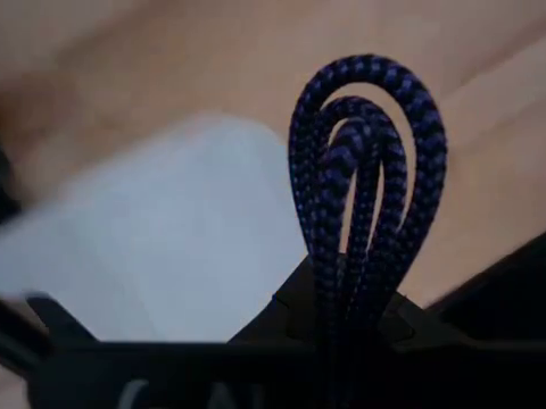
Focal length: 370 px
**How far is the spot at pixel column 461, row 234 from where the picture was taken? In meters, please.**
0.359 m

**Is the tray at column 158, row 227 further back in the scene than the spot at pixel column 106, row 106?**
yep

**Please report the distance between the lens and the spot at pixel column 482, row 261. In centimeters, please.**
38.9 cm

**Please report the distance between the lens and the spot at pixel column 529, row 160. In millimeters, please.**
341 mm

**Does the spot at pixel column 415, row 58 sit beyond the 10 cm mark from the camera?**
yep

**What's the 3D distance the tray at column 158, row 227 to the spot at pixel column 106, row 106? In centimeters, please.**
8.5 cm

